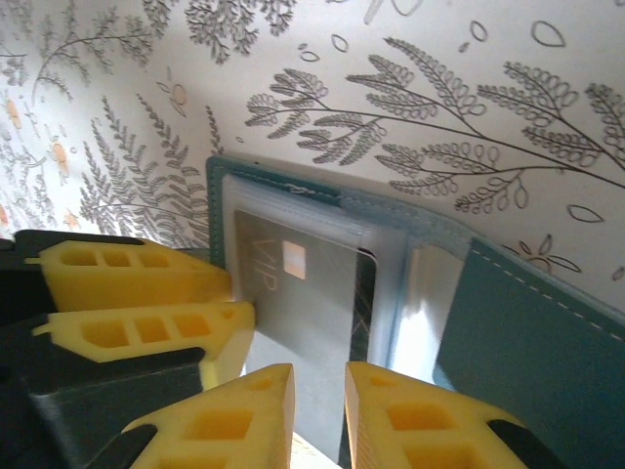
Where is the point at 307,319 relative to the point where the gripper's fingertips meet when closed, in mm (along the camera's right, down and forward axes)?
(-4, -8, 31)

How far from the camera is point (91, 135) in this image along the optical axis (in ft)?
0.630

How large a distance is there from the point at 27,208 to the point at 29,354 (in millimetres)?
259

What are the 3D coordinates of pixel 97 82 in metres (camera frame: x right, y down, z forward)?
(-0.100, -0.069, 0.173)

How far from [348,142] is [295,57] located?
0.094 ft

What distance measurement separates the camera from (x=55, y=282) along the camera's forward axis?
0.369ft

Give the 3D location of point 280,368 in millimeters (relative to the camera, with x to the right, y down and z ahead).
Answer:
(-8, 30, 85)

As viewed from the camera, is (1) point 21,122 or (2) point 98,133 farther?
(1) point 21,122

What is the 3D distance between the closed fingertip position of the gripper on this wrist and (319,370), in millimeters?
37

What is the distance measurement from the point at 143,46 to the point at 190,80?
0.029 metres

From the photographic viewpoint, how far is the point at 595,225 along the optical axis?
7.9 centimetres

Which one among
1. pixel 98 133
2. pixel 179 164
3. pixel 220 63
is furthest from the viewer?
pixel 98 133

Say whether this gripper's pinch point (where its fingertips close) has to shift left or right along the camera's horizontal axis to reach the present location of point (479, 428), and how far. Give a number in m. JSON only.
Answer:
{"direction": "right", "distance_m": 0.025}

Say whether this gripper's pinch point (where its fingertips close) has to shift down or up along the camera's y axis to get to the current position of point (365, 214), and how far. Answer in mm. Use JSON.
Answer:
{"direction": "up", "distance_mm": 41}

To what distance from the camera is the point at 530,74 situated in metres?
0.077

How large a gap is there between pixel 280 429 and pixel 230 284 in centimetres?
9.0

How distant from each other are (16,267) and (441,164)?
0.119 meters

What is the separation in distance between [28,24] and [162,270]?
163 millimetres

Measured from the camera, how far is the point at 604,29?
69mm

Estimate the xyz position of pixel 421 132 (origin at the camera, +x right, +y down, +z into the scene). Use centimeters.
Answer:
(2.6, -2.5, 9.4)

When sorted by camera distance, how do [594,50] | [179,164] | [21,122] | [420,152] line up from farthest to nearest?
[21,122]
[179,164]
[420,152]
[594,50]

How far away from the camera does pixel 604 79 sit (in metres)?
0.071

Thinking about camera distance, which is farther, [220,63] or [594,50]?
[220,63]

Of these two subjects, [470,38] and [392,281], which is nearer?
[470,38]

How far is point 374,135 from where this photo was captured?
10.2cm

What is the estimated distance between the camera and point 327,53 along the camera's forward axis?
0.102m

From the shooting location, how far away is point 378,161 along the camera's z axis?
10.4 centimetres
